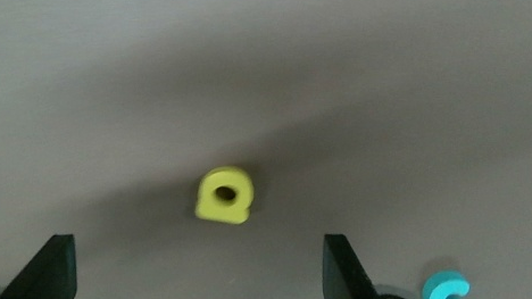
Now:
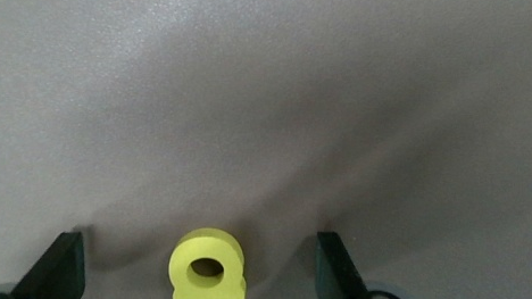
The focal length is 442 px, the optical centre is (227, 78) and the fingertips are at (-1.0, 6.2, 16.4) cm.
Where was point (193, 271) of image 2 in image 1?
[216, 193]
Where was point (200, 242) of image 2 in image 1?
[226, 175]
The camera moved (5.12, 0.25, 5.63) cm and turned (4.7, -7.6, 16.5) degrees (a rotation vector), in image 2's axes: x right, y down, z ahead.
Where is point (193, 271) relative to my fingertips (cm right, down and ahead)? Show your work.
Match in image 1: (216, 193)
Lens distortion: small
With the camera's turn undone = (216, 193) rotated by (-4.7, 7.6, -16.5) degrees = (314, 223)
Parallax in x = 314 - 193 = 121 px
Pixels from centre = 314 - 227 = 87 px
Depth = (focal length · move right - pixels from centre · move ahead) / parallax = (442 · 5.12 - 87 · 5.63) / 121 = (2263.04 - 489.81) / 121 = 1773.23 / 121 = 14.7 cm
Right of the camera = (x - centre x) · depth / focal length = (193 - 227) · 14.7 / 442 = -1.1 cm
Down from the camera = (y - centre y) · depth / focal length = (271 - 78) · 14.7 / 442 = 6.4 cm
From the fingertips = (right, down, depth) - fingertips = (-1.1, 6.4, 14.7) - (-1.0, 6.2, 16.4) = (-0.1, 0.2, -1.7) cm
If I closed now, would that point be between the fingertips? yes
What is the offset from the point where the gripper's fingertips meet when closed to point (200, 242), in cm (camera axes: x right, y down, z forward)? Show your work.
Match in image 1: (226, 175)
Lens distortion: small
With the camera's turn undone = (226, 175) rotated by (-4.7, 7.6, -16.5) degrees = (319, 202)
Parallax in x = 319 - 200 = 119 px
Pixels from centre = 319 - 227 = 92 px
Depth = (focal length · move right - pixels from centre · move ahead) / parallax = (442 · 5.12 - 92 · 5.63) / 119 = (2263.04 - 517.96) / 119 = 1745.08 / 119 = 14.7 cm
Right of the camera = (x - centre x) · depth / focal length = (200 - 227) · 14.7 / 442 = -0.9 cm
Down from the camera = (y - centre y) · depth / focal length = (242 - 78) · 14.7 / 442 = 5.5 cm
From the fingertips = (right, down, depth) - fingertips = (-0.9, 5.5, 14.7) - (-1.0, 6.2, 16.4) = (0.1, -0.7, -1.7) cm
If I closed now, would that point be between the fingertips? yes
